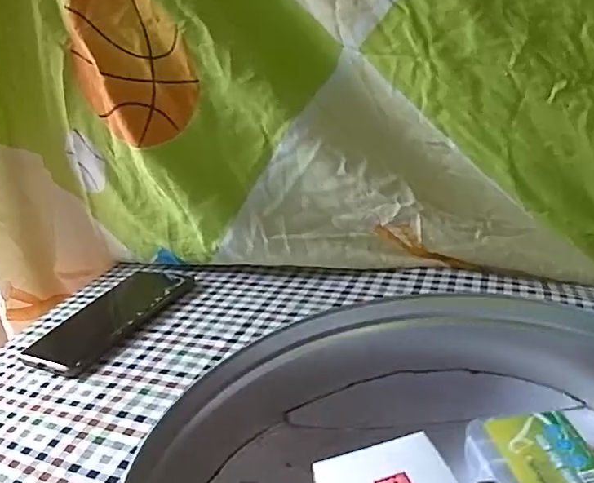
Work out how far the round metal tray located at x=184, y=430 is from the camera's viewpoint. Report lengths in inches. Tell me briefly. The round metal tray located at x=184, y=430 sits about 7.1 in away.
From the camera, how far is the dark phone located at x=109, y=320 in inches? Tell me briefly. Somewhere near 15.0 in.
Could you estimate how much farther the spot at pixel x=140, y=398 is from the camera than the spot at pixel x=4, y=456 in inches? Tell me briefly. About 2.0 in further away.
